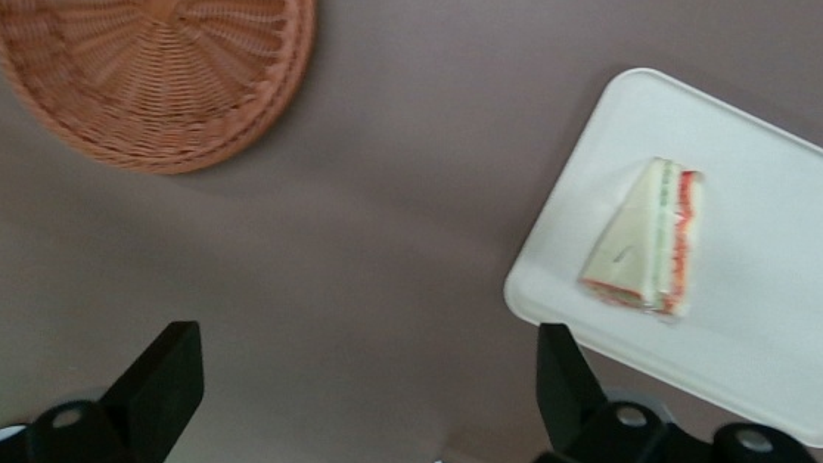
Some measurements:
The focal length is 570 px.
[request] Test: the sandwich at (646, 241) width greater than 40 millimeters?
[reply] yes
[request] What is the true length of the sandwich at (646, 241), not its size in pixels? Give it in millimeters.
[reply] 146 millimeters
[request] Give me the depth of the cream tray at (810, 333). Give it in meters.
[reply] 0.55 meters
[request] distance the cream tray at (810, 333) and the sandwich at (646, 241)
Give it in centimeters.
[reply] 19 centimeters
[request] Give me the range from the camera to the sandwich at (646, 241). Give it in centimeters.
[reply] 54 centimeters
